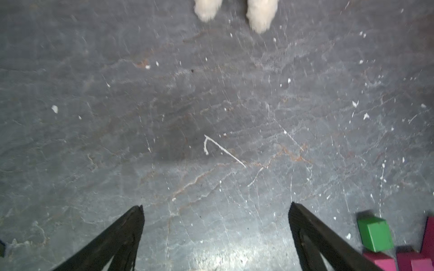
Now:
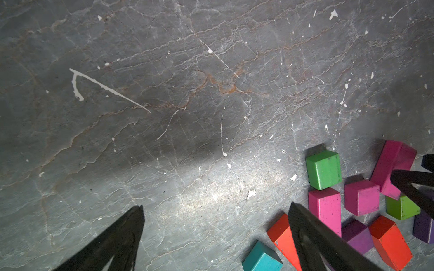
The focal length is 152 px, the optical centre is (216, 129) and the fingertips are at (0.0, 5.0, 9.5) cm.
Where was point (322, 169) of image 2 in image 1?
[374, 232]
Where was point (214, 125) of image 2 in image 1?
[286, 182]
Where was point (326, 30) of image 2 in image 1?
[362, 125]
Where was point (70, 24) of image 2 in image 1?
[210, 111]
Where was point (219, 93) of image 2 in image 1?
[290, 159]
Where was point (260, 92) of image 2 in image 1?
[318, 162]
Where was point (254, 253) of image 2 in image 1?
out of view
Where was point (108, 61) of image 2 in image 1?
[225, 132]
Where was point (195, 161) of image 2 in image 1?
[271, 207]
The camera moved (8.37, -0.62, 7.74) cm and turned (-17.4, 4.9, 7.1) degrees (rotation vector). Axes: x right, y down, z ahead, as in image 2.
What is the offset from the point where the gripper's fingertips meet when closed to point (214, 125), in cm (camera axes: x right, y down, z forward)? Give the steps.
Match in image 1: (286, 182)
Lens distortion: small
Without the rotation = (286, 182) rotated by (17.4, -4.9, -7.1) degrees = (271, 126)
Shift in x = 271 - 214 = 57 px
Pixels from centre = 271 - 216 = 55 px
Depth = (focal length * move right - pixels from centre * move ahead) / shift = (152 * 8.37 - 55 * 7.74) / 57 = (1272.24 - 425.7) / 57 = 846.54 / 57 = 14.9 cm
Right of the camera = (x - centre x) * depth / focal length = (214 - 216) * 14.9 / 152 = -0.2 cm
Down from the camera = (y - centre y) * depth / focal length = (125 - 129) * 14.9 / 152 = -0.4 cm
From the fingertips = (right, down, depth) - fingertips = (-0.2, -0.4, 14.9) - (0.0, 5.0, 9.5) = (-0.2, -5.4, 5.4) cm
Between the fingers? no
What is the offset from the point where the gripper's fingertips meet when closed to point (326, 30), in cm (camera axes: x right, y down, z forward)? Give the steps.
Match in image 1: (362, 125)
Lens distortion: small, but non-square pixels can throw off triangulation
Estimated depth ~ 16.2 cm
Right of the camera ~ 11.8 cm
Down from the camera ~ -9.9 cm
From the fingertips = (right, down, depth) - fingertips = (11.8, -9.9, 16.2) - (0.0, 5.0, 9.5) = (11.8, -14.9, 6.7) cm
Between the fingers? no
